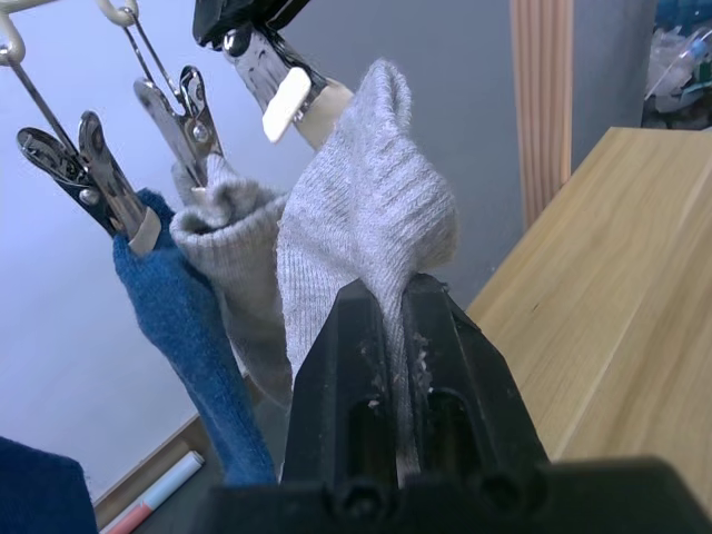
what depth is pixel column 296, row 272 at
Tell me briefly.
I'd say 0.115 meters.

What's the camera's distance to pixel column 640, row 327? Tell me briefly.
Approximately 0.322 meters.

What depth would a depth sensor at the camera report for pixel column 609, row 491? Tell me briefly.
Maybe 0.049 meters.

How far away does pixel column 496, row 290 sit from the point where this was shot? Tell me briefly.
Somewhere near 0.387 meters.

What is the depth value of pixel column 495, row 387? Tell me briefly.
Depth: 0.067 meters.

